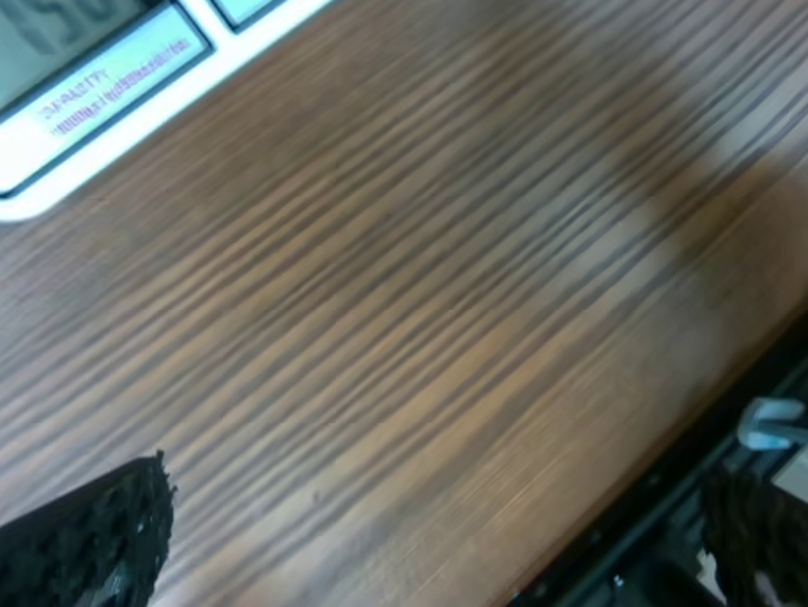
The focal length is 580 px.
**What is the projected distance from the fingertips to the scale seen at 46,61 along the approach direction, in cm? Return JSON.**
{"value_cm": 7.6}

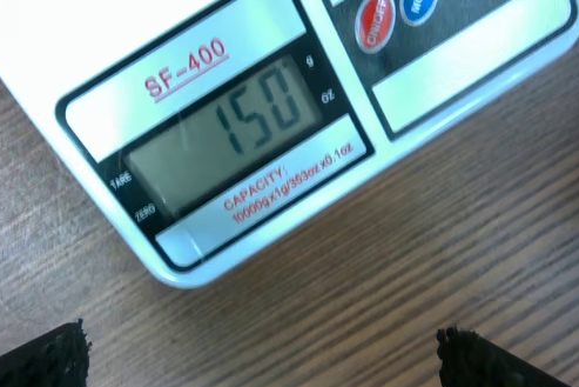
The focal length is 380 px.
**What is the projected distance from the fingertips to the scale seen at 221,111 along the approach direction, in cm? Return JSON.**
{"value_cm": 3.3}

